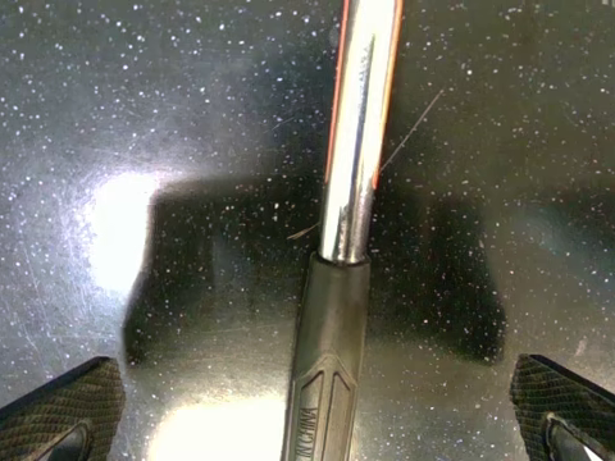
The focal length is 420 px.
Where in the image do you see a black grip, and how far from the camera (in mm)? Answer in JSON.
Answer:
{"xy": [323, 359], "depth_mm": 93}

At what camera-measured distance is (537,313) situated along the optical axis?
3.95 inches

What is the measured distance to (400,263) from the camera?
98mm

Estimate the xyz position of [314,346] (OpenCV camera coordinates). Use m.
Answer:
(0.002, 0.026, 0.094)

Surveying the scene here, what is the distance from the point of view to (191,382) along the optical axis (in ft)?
0.355

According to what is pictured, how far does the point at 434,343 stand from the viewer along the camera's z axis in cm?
10.3

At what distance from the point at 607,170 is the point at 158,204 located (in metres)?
0.101

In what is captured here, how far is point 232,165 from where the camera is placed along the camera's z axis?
93 mm

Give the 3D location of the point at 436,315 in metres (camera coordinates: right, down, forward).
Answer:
(0.031, 0.021, 0.101)

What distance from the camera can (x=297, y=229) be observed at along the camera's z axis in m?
0.096

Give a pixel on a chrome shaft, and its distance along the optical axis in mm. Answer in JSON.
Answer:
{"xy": [359, 115], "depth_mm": 86}

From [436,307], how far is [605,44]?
0.218 feet

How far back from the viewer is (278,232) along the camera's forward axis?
97 mm

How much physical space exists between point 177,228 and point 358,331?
0.156 ft

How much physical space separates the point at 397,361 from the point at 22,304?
0.307ft

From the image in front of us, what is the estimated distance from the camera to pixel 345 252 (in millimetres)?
93

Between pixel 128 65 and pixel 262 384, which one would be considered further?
pixel 262 384

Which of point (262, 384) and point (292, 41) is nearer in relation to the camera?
point (292, 41)
